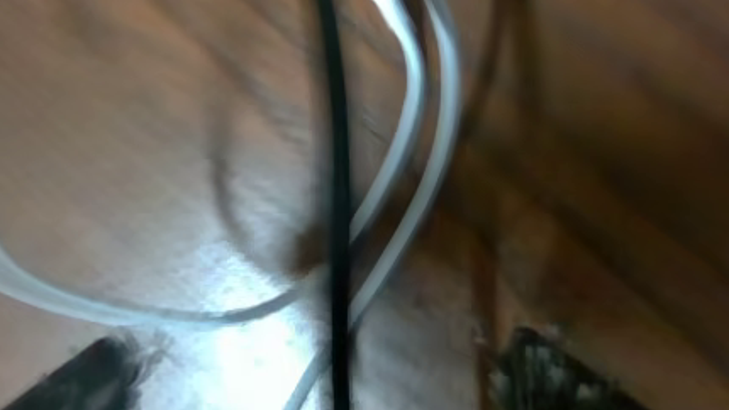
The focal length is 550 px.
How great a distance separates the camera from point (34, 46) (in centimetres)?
13.9

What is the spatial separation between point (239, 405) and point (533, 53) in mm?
107

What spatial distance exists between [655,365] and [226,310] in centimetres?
9.4

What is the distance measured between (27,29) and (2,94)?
0.065ft

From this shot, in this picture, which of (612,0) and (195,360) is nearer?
(612,0)

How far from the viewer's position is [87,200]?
0.462 feet

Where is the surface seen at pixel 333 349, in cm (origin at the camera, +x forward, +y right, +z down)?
(13.1, -0.8, 3.4)

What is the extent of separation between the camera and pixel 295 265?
0.130 metres

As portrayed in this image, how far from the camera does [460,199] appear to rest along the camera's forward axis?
120 mm

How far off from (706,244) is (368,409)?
7.8cm

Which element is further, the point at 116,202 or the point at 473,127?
the point at 116,202

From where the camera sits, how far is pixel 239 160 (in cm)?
13.0

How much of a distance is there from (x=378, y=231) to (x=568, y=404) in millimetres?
57

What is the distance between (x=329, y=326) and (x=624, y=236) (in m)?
0.065

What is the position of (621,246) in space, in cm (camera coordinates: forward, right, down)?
(11.5, 5.0, 0.8)

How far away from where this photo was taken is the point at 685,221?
112 mm

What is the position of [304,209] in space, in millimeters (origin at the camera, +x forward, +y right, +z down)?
(128, -14, 1)

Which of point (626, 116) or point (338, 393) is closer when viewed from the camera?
point (626, 116)

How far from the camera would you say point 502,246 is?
120 mm

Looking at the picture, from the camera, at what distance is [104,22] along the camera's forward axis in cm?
13.3

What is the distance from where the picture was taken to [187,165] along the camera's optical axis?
133 millimetres
